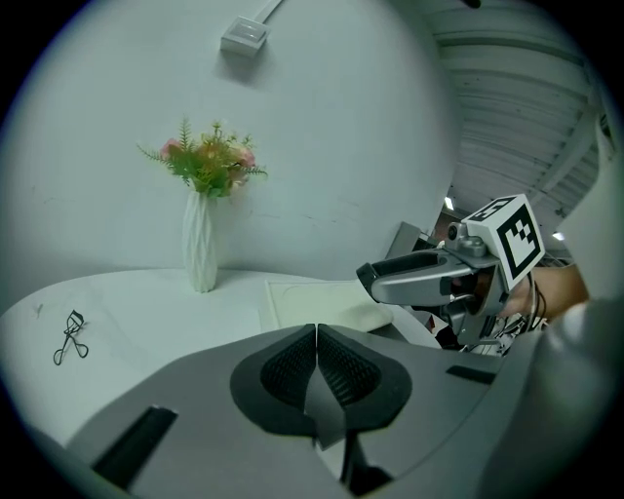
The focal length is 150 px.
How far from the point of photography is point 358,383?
2.26 inches

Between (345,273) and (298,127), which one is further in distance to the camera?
(345,273)

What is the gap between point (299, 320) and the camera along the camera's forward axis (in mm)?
216

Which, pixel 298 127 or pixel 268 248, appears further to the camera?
pixel 268 248

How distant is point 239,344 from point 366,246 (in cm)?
72.8

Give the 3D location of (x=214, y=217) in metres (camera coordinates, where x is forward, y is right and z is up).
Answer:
(0.232, -0.179, 0.060)

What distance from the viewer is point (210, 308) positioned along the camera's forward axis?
0.25 metres

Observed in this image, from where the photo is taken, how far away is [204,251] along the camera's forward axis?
236mm

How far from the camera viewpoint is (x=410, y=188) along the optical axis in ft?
2.43

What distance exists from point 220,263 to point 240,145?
300 millimetres

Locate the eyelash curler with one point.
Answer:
(68, 336)

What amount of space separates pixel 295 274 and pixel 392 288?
44.4cm

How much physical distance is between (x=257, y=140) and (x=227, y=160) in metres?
0.14

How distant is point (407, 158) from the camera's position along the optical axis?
1.972 ft

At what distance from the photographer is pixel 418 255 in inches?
6.92

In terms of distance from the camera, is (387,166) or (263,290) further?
(387,166)

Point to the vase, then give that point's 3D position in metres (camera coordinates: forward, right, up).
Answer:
(202, 245), at (0.229, -0.201, 0.011)

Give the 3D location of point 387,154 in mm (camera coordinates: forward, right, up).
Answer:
(520, 310, 409)

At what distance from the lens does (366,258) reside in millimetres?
782
